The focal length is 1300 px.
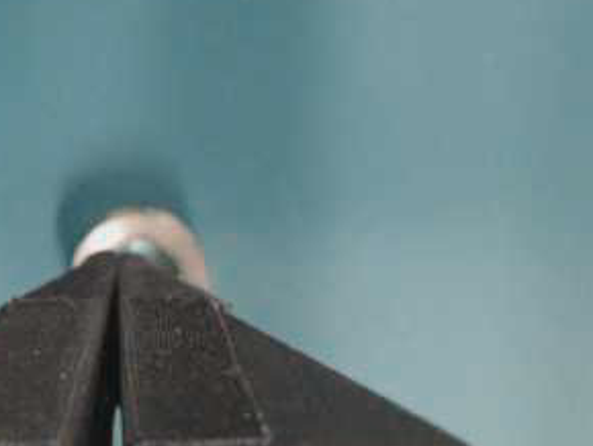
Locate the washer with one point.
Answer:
(142, 238)

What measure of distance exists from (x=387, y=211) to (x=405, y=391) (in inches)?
1.28

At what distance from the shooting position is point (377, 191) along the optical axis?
233mm

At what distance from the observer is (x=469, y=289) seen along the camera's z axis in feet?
0.778

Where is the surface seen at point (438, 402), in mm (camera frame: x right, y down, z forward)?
(25, 32, 238)

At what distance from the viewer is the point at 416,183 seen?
0.234 metres

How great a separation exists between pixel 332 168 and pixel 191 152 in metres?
0.025

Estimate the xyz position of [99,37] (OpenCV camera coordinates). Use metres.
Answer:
(-0.034, -0.032, 0.222)

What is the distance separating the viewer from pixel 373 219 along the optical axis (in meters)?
0.233

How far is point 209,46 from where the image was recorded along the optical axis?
8.89 inches

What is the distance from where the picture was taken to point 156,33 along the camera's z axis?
8.82 inches

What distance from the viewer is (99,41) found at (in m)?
0.222

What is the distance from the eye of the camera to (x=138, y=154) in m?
0.226

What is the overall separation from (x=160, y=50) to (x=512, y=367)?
8.5 centimetres

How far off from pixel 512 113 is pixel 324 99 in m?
0.033
